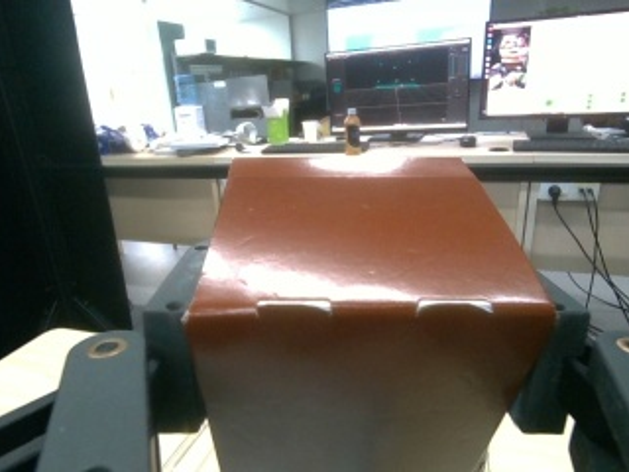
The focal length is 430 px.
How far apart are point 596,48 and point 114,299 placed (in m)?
1.956

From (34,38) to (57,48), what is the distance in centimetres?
7.5

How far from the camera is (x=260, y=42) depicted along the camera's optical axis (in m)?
4.040

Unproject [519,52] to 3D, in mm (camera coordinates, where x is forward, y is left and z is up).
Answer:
(1584, -754, 676)

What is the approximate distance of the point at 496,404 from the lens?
0.078 m

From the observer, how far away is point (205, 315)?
63 mm

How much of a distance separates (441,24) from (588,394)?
3.664 metres

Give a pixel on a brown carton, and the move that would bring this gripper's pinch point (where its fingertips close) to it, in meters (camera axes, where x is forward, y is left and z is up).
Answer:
(370, 303), offset (-0.048, -0.002, -0.003)

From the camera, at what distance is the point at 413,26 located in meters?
3.280

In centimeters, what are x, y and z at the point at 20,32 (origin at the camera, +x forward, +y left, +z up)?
(125.6, 88.3, 61.2)

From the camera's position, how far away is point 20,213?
1.420 m

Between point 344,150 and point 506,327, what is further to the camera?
point 344,150

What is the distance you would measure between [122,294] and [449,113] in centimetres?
146.9

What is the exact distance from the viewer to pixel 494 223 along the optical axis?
84 mm

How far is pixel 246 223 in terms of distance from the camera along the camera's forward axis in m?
0.081

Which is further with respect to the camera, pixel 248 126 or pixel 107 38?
pixel 107 38

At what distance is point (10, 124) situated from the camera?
1.303 m

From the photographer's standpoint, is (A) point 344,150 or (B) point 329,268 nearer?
(B) point 329,268
